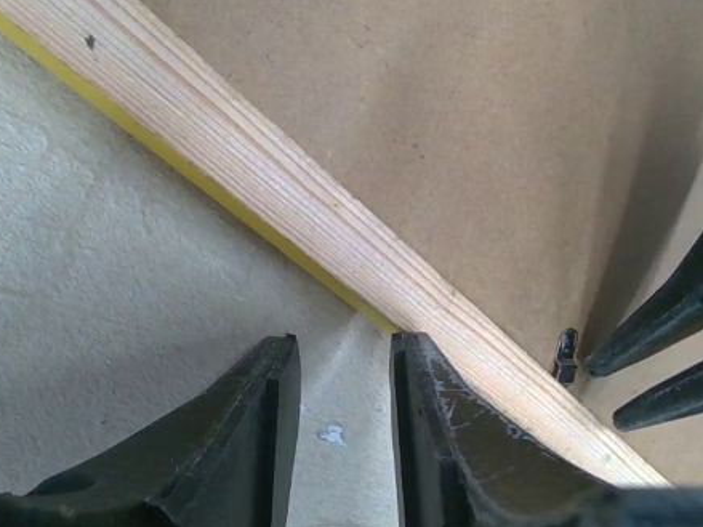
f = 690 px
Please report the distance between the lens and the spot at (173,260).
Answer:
138 millimeters
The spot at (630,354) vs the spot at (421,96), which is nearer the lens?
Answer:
the spot at (421,96)
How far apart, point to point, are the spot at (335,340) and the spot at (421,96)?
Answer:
59 millimeters
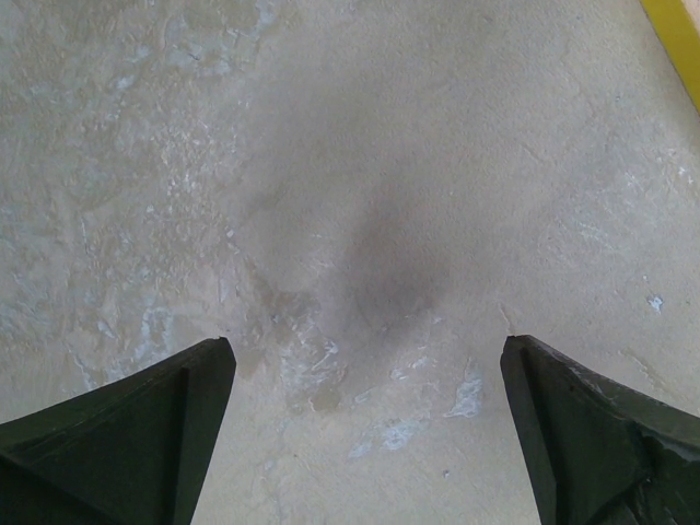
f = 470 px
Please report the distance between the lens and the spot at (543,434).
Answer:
115 millimeters
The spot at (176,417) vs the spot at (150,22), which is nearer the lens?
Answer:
the spot at (176,417)
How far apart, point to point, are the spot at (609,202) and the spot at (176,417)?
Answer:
163 millimeters
